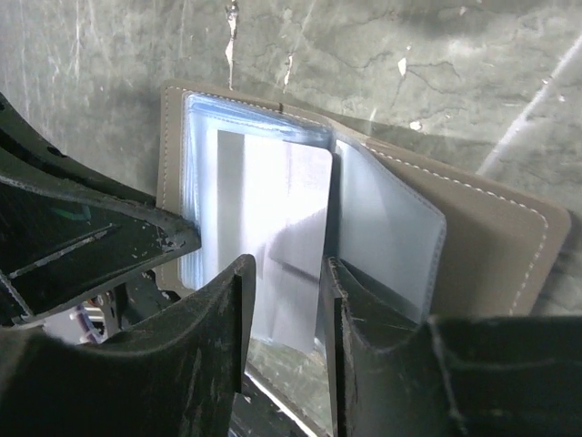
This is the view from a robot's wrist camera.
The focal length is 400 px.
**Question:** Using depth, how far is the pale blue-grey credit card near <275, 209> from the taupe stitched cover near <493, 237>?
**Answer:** Roughly 7.7 cm.

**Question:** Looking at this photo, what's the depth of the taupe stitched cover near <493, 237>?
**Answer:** Roughly 10.5 cm.

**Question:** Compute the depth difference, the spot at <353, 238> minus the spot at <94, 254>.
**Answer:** Roughly -4.6 cm.

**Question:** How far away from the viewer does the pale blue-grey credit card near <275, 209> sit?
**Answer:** Roughly 15.1 cm.

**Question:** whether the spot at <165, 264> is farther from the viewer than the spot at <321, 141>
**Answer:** Yes.

